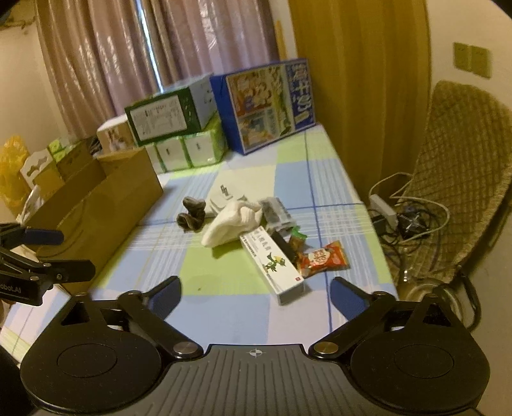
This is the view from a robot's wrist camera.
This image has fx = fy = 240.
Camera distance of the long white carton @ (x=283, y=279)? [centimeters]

about 29.0 cm

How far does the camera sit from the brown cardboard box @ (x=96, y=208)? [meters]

about 0.377 m

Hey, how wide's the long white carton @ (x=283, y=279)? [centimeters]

about 3.9 cm

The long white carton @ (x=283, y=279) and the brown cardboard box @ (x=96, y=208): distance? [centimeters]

about 35.7 cm

